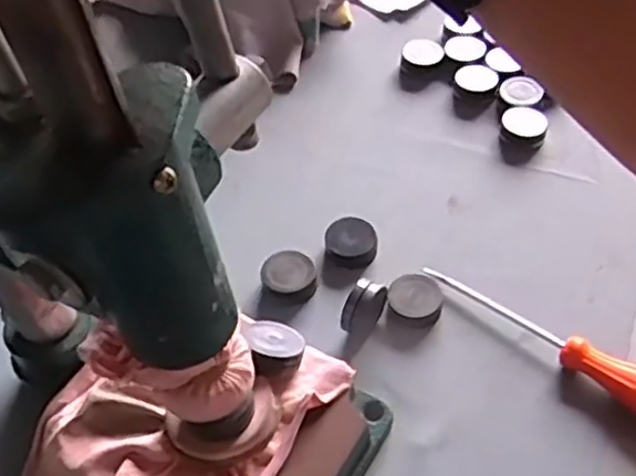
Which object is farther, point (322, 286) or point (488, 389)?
point (322, 286)

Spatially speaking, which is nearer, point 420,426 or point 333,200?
point 420,426

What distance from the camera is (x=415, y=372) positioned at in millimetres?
403

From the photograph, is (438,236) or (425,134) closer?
(438,236)

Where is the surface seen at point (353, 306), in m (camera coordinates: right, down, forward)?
(0.021, 0.039, 0.410)

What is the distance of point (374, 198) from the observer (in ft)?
1.643

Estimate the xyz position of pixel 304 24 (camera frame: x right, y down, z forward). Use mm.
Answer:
(-8, -169, 602)

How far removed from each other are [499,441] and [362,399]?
0.255 ft

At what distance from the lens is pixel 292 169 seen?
533mm

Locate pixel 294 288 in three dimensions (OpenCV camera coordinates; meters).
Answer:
(-0.013, 0.031, 0.437)

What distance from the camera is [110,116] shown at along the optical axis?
8.36 inches

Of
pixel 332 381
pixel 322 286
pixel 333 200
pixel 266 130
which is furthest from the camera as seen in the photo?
pixel 266 130

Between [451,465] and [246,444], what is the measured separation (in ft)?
0.359

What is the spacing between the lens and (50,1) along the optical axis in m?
0.186

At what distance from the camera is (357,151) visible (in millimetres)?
541

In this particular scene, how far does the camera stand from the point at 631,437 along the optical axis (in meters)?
0.366

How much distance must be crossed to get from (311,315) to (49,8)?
287mm

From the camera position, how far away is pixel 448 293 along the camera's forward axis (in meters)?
0.433

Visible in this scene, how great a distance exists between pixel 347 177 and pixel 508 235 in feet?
0.408

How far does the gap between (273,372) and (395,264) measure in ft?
0.454

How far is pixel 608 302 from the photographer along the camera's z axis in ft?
1.403

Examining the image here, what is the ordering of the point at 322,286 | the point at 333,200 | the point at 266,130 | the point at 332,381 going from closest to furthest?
the point at 332,381, the point at 322,286, the point at 333,200, the point at 266,130

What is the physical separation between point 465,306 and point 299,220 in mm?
133
